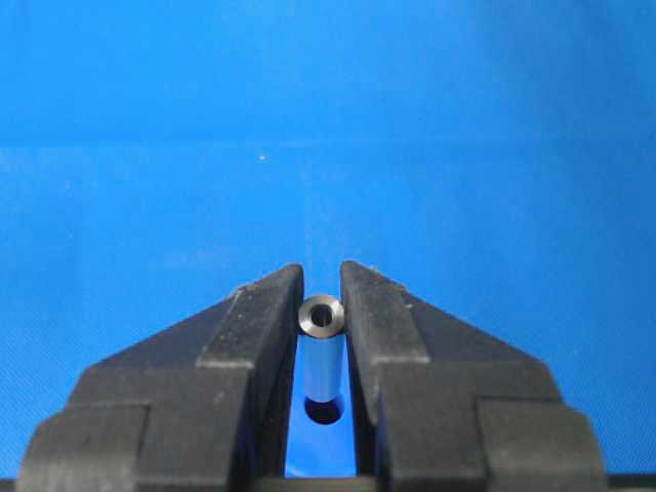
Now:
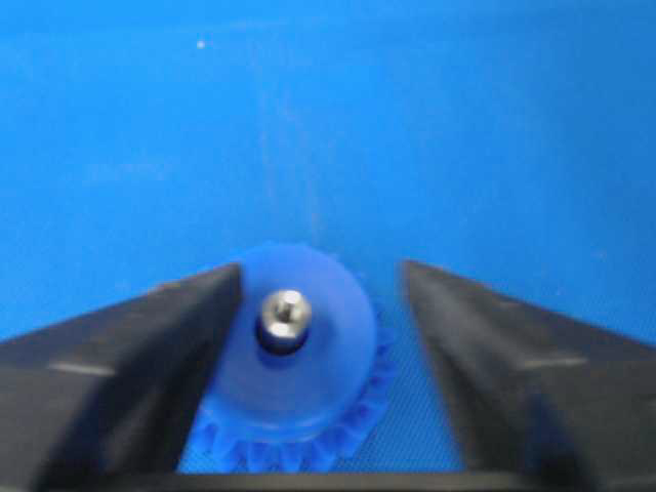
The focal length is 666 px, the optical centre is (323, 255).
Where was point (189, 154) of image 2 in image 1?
[227, 275]
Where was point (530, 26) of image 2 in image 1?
[493, 183]
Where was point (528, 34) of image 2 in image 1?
[492, 189]
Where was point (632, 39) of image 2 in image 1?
[573, 196]
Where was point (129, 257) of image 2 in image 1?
hidden
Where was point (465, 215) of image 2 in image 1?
hidden
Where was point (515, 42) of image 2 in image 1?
[481, 195]
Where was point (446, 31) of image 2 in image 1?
[428, 185]
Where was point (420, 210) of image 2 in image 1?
hidden
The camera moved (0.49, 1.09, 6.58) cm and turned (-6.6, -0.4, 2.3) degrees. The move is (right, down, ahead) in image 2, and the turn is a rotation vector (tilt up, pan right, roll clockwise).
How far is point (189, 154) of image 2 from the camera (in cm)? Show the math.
Match in image 1: (227, 275)
Lens distortion: small
Corrected for the turn = (227, 275) rotated by (6.6, 0.4, -2.3) degrees = (231, 202)
Parallax in y = 202 - 154 = 48 px
Pixels from centre = 202 - 255 = -53 px
Depth = (focal length * move down - pixels from centre * move ahead) / parallax = (666 * 1.09 - (-53) * 6.58) / 48 = (725.94 - (-348.74)) / 48 = 1074.68 / 48 = 22.4 cm
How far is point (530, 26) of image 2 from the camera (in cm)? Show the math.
Match in image 1: (493, 183)
Lens distortion: small
Corrected for the turn = (493, 183) rotated by (6.6, 0.4, -2.3) degrees = (497, 97)
Parallax in y = 97 - 26 = 71 px
Pixels from centre = 97 - 255 = -158 px
Depth = (focal length * move down - pixels from centre * move ahead) / parallax = (666 * 1.09 - (-158) * 6.58) / 71 = (725.94 - (-1039.64)) / 71 = 1765.58 / 71 = 24.9 cm
